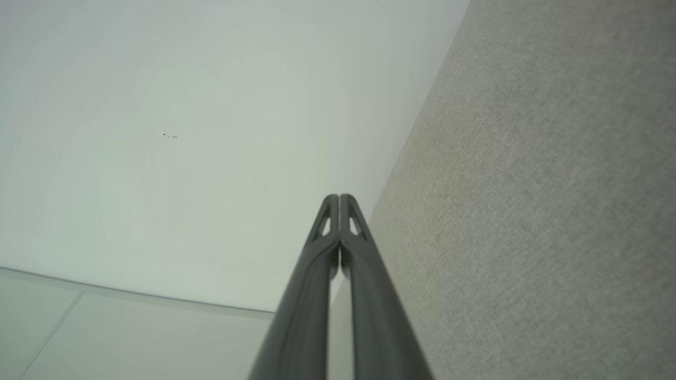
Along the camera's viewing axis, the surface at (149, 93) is 53.8 cm out.
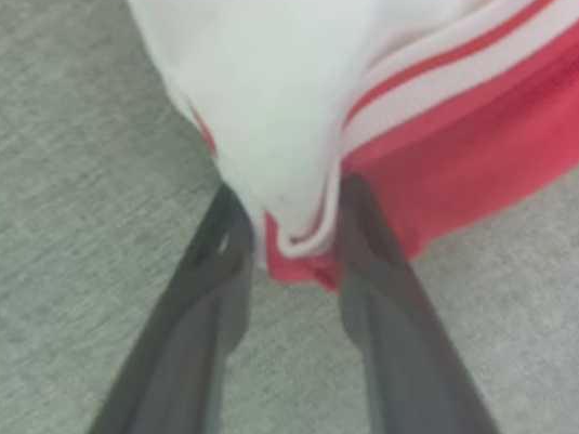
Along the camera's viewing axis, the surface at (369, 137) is 9.5 cm out.
